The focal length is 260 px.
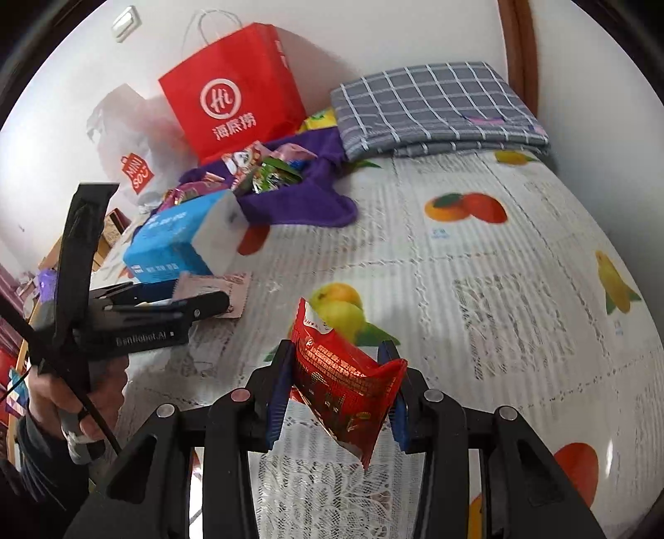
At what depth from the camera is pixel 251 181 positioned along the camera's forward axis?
31.2 centimetres

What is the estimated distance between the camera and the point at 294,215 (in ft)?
0.85

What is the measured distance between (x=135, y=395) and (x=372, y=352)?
22.4 centimetres

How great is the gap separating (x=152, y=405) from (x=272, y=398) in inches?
6.89

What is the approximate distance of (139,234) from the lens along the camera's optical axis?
0.26 meters

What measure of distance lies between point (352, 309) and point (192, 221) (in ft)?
0.57

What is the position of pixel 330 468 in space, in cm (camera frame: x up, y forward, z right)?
(-10.2, 11.3, -0.4)

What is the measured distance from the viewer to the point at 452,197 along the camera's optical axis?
23.2 centimetres

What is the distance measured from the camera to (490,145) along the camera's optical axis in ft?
0.92

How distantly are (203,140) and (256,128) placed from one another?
0.410 feet

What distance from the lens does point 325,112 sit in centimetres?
39.3

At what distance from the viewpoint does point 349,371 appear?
3.43 inches

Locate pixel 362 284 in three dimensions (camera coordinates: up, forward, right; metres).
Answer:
(-0.002, 0.191, 0.018)

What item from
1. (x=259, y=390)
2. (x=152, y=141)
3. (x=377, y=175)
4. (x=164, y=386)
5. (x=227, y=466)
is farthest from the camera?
(x=152, y=141)

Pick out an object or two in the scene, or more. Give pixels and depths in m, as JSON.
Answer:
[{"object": "red packet", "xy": [345, 386], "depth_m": 0.087}, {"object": "purple cloth", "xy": [307, 203], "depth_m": 0.246}]

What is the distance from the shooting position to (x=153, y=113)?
358 millimetres

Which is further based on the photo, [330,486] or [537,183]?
[537,183]

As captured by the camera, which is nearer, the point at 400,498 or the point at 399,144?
the point at 400,498
